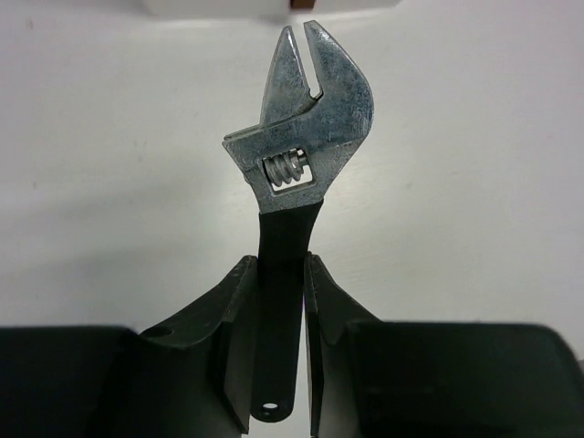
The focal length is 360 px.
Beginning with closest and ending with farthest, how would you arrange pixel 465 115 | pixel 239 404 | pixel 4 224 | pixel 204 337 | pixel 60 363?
pixel 60 363
pixel 204 337
pixel 239 404
pixel 4 224
pixel 465 115

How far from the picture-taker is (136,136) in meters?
0.316

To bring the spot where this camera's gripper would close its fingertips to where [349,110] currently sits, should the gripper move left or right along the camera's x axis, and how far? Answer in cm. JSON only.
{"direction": "right", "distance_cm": 2.3}

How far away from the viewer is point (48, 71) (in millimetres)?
297

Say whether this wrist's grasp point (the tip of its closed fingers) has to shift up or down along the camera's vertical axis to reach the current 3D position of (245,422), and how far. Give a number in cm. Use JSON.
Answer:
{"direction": "down", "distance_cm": 4.0}

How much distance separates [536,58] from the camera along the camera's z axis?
440 millimetres

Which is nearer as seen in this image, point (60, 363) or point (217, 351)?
point (60, 363)

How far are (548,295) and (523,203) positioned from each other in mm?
122

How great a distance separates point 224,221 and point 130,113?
0.415ft

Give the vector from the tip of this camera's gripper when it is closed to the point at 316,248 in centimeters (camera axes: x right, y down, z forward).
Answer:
(2.8, 0.9, 21.3)

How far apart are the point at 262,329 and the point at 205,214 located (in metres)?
0.207

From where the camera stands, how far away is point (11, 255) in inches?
11.42

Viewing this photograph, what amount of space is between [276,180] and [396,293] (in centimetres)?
30.5

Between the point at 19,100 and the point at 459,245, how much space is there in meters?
0.452

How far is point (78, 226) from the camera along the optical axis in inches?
11.94

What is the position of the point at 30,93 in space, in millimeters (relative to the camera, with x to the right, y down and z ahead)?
(-220, -109, 293)

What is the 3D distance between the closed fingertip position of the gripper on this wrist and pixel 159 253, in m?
0.208

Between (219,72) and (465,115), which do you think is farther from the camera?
(465,115)

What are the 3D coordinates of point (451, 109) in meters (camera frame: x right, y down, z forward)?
(0.180, -0.131, 0.406)

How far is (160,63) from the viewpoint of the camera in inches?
12.63

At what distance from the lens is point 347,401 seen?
0.041m

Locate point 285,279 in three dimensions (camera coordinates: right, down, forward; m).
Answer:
(-0.004, 0.022, 0.142)

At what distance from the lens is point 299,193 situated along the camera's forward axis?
0.408 feet

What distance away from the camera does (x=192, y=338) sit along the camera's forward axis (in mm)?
67

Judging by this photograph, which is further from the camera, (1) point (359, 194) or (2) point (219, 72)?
(1) point (359, 194)

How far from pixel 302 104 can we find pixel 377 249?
29.0cm

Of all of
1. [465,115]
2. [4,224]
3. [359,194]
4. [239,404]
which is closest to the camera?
[239,404]
